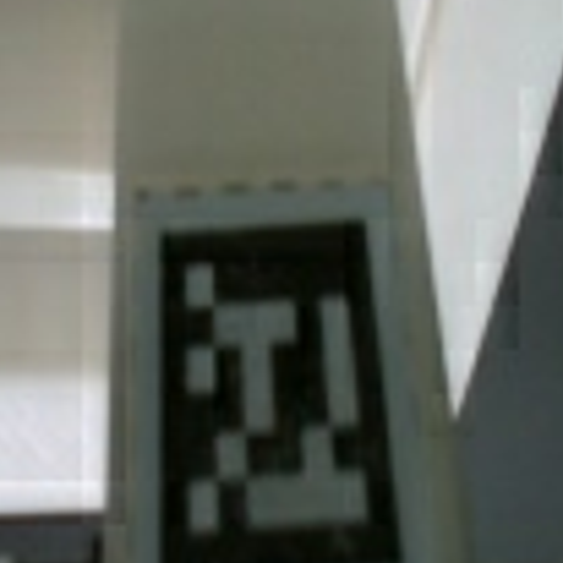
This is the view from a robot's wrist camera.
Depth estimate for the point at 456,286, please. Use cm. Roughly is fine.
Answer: 14
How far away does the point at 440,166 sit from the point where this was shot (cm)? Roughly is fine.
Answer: 13
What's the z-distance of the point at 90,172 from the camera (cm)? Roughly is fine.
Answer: 13
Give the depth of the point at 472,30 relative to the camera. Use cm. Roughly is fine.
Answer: 12
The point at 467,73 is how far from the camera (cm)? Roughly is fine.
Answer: 13
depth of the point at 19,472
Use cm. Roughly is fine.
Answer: 14
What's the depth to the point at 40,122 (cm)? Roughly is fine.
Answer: 13
